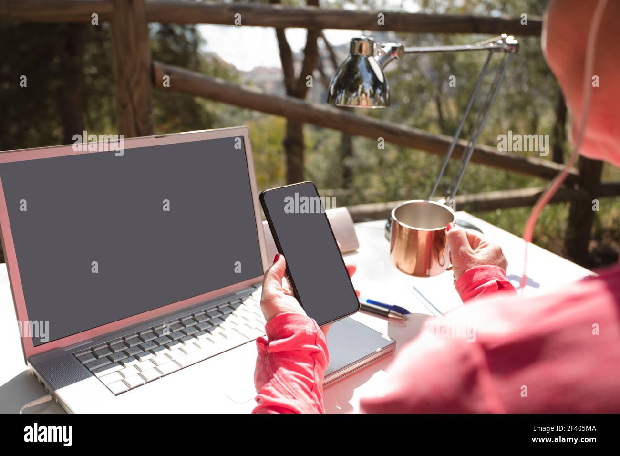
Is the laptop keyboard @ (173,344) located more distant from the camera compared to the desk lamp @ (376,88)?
no
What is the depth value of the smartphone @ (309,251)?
Maybe 863 millimetres.
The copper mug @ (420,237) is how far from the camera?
About 946 millimetres.
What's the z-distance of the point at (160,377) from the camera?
It's roughly 785 millimetres from the lens.
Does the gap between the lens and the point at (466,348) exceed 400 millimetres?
yes
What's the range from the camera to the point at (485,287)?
Maybe 846 millimetres.
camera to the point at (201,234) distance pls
Roughly 920 millimetres from the viewpoint.
